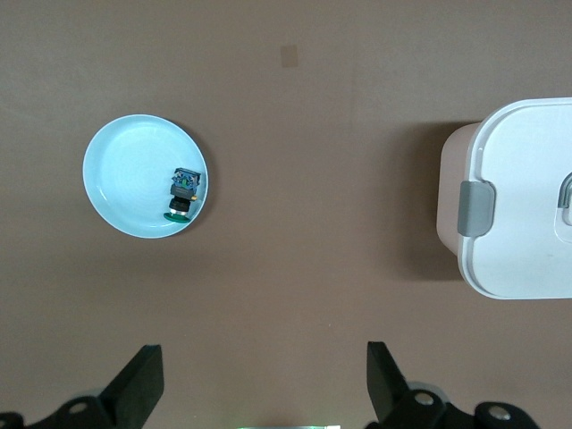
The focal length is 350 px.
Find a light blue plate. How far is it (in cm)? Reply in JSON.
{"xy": [125, 170], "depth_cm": 52.4}
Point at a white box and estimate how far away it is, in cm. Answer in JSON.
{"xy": [528, 197], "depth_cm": 39.0}
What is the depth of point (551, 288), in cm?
41.6
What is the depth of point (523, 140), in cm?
37.5
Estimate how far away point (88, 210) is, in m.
0.54
